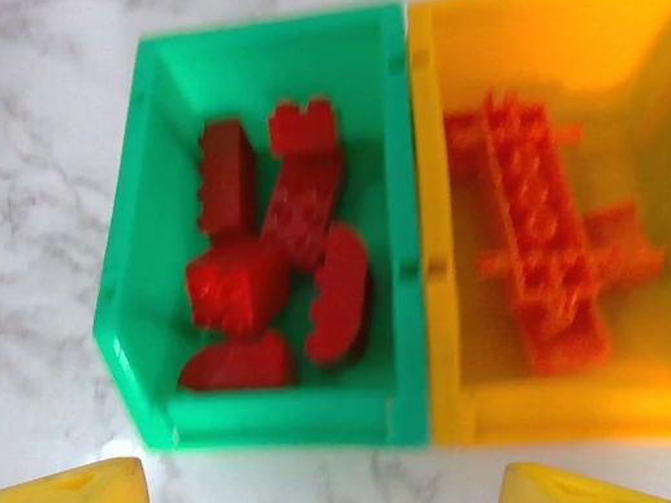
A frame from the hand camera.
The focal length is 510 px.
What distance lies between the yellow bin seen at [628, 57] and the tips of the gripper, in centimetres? 23.9 centimetres from the fingertips.
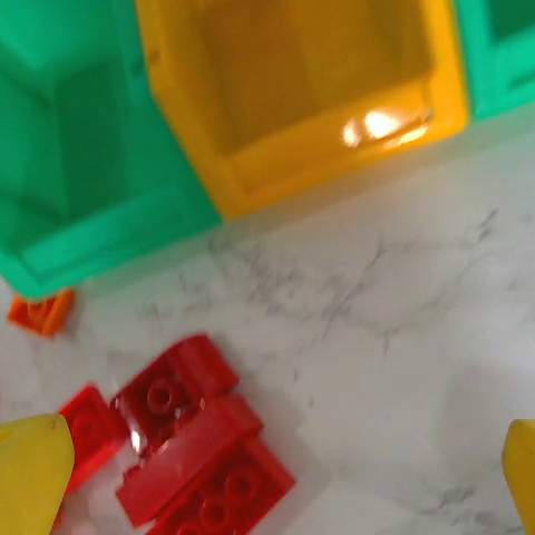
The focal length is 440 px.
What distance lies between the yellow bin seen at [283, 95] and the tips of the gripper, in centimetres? 21.0 centimetres from the fingertips.
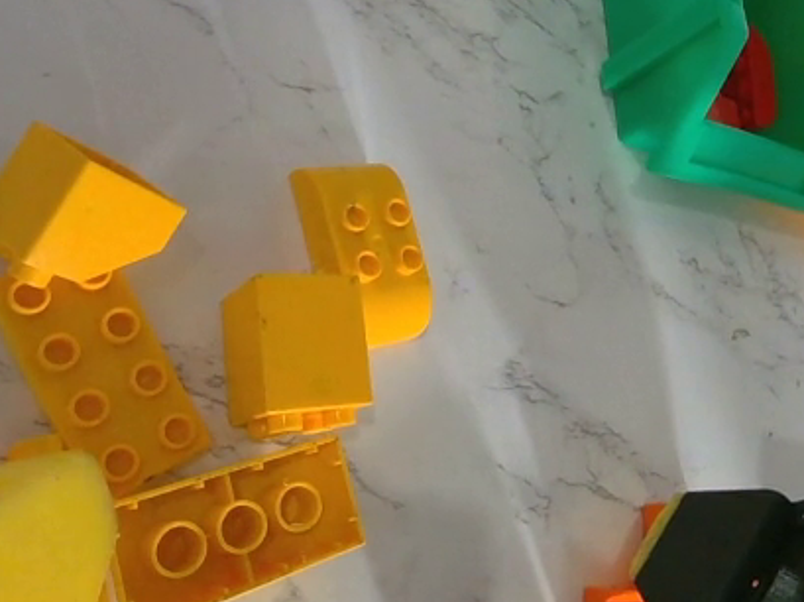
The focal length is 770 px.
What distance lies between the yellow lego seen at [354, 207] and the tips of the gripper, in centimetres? 16.3 centimetres from the fingertips.
